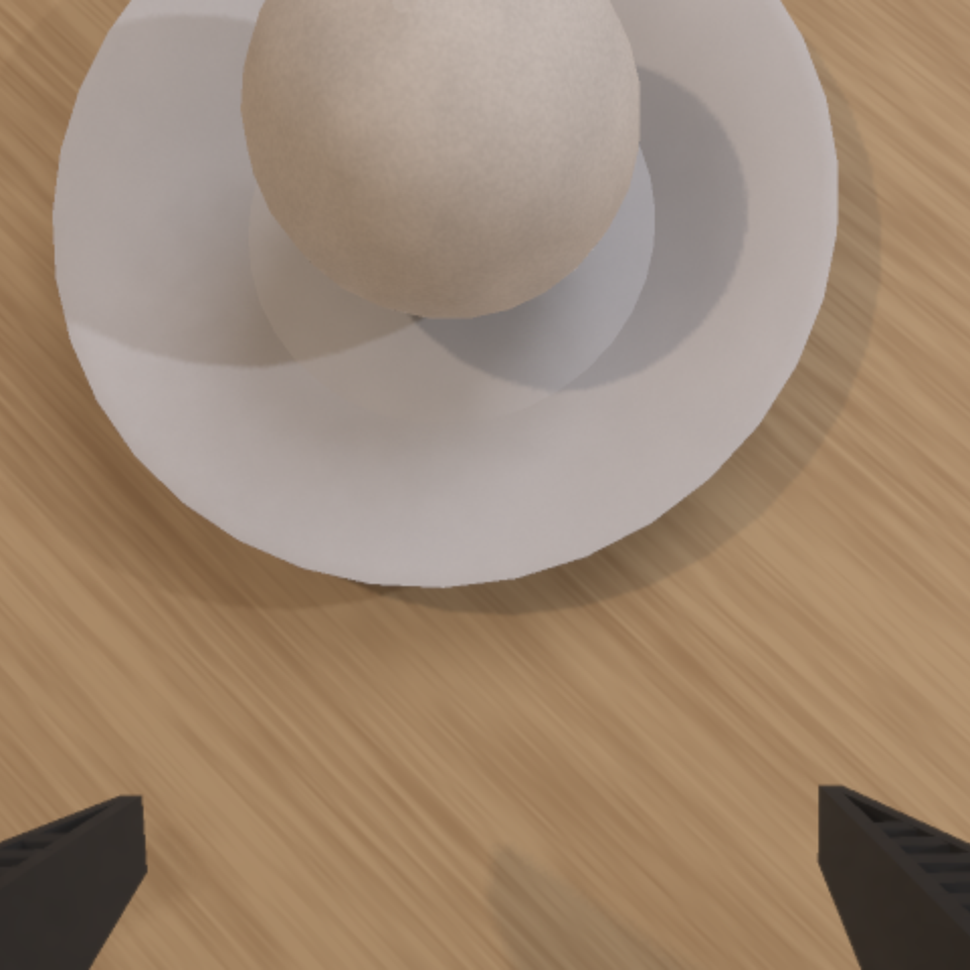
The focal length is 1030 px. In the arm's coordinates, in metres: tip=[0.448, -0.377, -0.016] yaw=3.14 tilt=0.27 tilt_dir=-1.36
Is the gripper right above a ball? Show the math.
Ball: pixel (441, 142)
Going straight down, the gripper lands at: (527, 763)
Offset right in the picture: about -0.005 m
Offset up in the picture: about 0.093 m
Picture right, in the arm's axes = (cos(yaw), sin(yaw)) = (cos(3.14), sin(3.14)) = (-1.000, 0.002)
Picture up, in the arm's axes = (-sin(yaw), cos(yaw)) = (-0.002, -1.000)
Move = offset right * picture right + offset up * picture up = -0.005 * (-1.000, 0.002) + 0.093 * (-0.002, -1.000) = (0.005, -0.093) m
New position = tip + move = (0.448, -0.377) + (0.005, -0.093) = (0.453, -0.470) m
Distance to move = sqrt(0.005^2 + (-0.093)^2) = 0.093 m
Lined up (within 0.02 m)? 0.093 >= 0.02, so no
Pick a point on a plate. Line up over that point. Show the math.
Plate: pixel (425, 405)
Going straight down, the gripper lands at: (527, 763)
Offset right in the picture: about -0.018 m
Offset up in the picture: about 0.070 m
Picture right, in the arm's axes = (cos(yaw), sin(yaw)) = (cos(3.14), sin(3.14)) = (-1.000, 0.002)
Picture up, in the arm's axes = (-sin(yaw), cos(yaw)) = (-0.002, -1.000)
Move = offset right * picture right + offset up * picture up = -0.018 * (-1.000, 0.002) + 0.070 * (-0.002, -1.000) = (0.018, -0.070) m
New position = tip + move = (0.448, -0.377) + (0.018, -0.070) = (0.466, -0.447) m
Distance to move = sqrt(0.018^2 + (-0.070)^2) = 0.072 m
Already lined up (within 0.02 m)? 0.072 >= 0.02, so no
